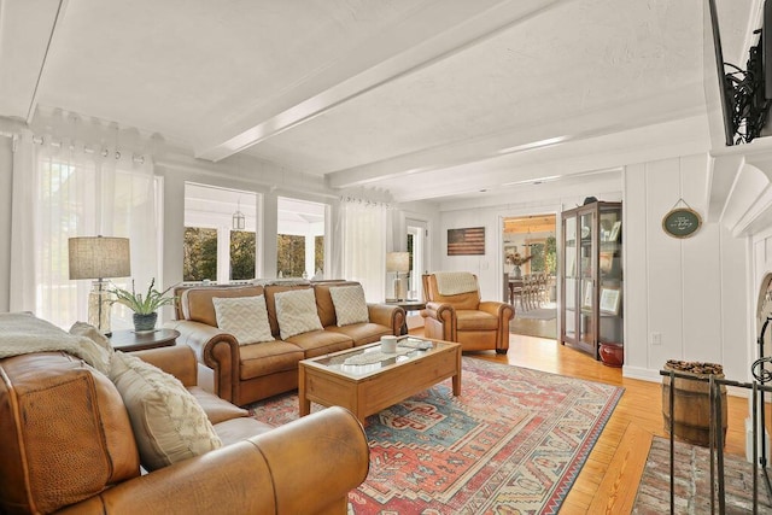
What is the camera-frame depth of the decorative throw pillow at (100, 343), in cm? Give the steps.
Edges: (70, 326), (110, 373)
Actual span parallel to the image plane ≈ 18.9 cm
Apparent span = √((110 - 70)² + (373 - 326)²) = 62 px
Focal length ≈ 370 px
Depth = focal length × actual span / apparent span = 370 × 18.9 / 62 = 112.8 cm
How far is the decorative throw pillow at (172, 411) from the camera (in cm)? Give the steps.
Edges: (117, 351), (161, 468)
Actual span parallel to the image plane ≈ 33.3 cm
Apparent span = √((161 - 117)² + (468 - 351)²) = 125 px
Depth = focal length × actual span / apparent span = 370 × 33.3 / 125 = 98.6 cm
